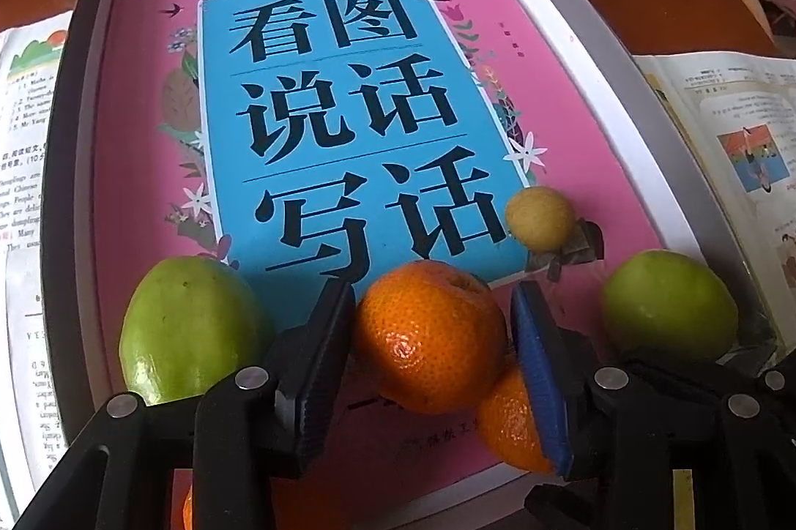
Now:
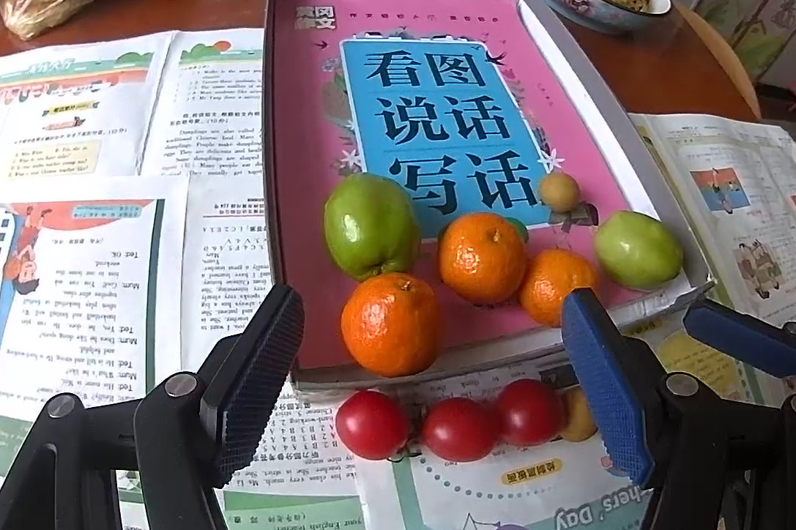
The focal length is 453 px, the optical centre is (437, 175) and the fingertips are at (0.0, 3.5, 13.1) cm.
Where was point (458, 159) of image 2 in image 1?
[370, 175]
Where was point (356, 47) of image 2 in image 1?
[220, 5]
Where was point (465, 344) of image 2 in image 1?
[390, 519]
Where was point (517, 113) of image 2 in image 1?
[468, 76]
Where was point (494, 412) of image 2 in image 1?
out of view
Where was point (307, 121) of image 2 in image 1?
[139, 142]
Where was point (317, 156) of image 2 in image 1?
[147, 204]
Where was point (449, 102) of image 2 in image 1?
[357, 73]
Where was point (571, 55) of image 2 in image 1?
out of view
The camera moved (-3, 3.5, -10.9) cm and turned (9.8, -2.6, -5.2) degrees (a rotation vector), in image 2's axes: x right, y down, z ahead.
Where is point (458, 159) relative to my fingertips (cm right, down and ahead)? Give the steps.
Match in image 1: (370, 175)
Lens distortion: small
Corrected for the turn = (370, 175) rotated by (-9.8, 2.6, 5.2) degrees = (387, 248)
Disparity in y = 248 - 159 = 89 px
Pixels from centre = 248 - 175 = 73 px
Depth = (focal length × move down - pixels from centre × move ahead) / disparity = (453 × 3.5 - 73 × (-10.9)) / 89 = (1585.5 - (-795.7)) / 89 = 2381.2 / 89 = 26.8 cm
Right of the camera = (x - centre x) × depth / focal length = (458 - 437) × 26.8 / 453 = 1.2 cm
Down from the camera = (y - centre y) × depth / focal length = (159 - 175) × 26.8 / 453 = -0.9 cm
From the fingertips = (right, down, depth) - fingertips = (1.2, -0.9, 26.8) - (0.0, 3.5, 13.1) = (1.2, -4.4, 13.7) cm
Between the fingers? no
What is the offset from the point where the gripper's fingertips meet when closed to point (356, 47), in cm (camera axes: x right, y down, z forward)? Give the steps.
Match in image 1: (220, 5)
Lens distortion: too large to triangulate
Estimated depth ≈ 31.3 cm
Right of the camera ≈ -5.8 cm
Down from the camera ≈ -9.2 cm
From the fingertips = (right, down, depth) - fingertips = (-5.8, -9.2, 31.3) - (0.0, 3.5, 13.1) = (-5.8, -12.7, 18.2) cm
Between the fingers? no
